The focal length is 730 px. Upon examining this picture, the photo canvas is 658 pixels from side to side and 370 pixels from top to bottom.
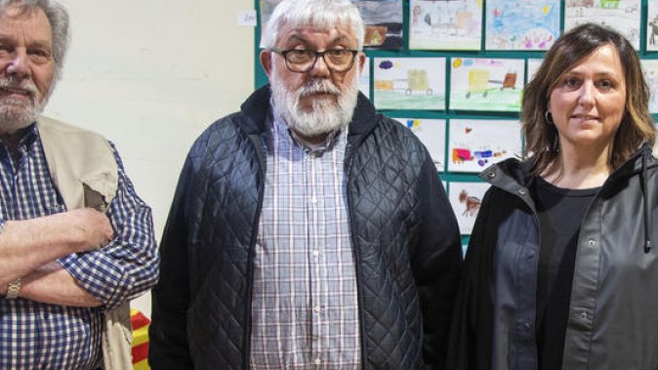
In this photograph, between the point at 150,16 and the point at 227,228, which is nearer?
the point at 227,228

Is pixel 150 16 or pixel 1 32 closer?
pixel 1 32

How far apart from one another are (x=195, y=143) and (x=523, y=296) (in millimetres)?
884

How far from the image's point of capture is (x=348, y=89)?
1.80 m

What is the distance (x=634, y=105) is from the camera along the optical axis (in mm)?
1633

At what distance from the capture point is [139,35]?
361 cm

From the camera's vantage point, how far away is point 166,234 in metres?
1.86

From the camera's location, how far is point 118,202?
1790mm

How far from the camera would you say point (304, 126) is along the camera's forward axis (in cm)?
177

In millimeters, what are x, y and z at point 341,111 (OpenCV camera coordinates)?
(33, -176, 1777)

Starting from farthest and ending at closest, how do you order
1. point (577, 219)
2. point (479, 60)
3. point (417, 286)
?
point (479, 60)
point (417, 286)
point (577, 219)

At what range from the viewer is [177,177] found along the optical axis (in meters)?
3.69

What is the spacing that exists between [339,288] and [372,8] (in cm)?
196

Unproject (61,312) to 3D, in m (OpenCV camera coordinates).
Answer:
(-0.57, 0.28, 1.65)

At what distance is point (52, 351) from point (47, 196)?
351 mm

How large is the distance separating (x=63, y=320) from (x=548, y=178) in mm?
1132

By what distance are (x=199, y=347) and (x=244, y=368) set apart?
5.6 inches

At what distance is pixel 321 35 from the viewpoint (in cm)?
176

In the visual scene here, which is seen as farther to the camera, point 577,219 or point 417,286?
point 417,286

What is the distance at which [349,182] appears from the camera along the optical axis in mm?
1731

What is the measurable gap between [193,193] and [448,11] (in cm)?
186

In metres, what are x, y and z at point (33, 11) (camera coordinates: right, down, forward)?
(-0.64, -0.38, 1.72)

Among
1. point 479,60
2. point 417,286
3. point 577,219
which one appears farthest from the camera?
point 479,60
